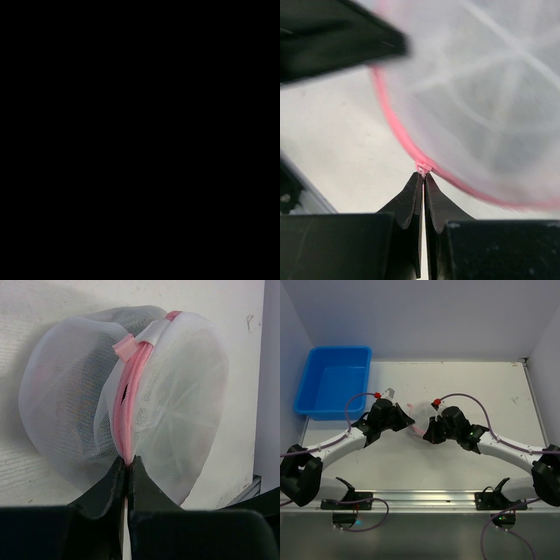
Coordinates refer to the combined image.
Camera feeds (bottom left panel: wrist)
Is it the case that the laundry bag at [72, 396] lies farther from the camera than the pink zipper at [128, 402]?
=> Yes.
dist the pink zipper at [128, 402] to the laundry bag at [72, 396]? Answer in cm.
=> 5.6 cm.
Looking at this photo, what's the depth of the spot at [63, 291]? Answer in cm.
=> 22.1 cm.
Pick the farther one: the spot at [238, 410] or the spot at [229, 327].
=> The spot at [238, 410].
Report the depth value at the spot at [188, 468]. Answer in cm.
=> 20.7 cm.
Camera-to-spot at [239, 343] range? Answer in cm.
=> 51.0 cm.
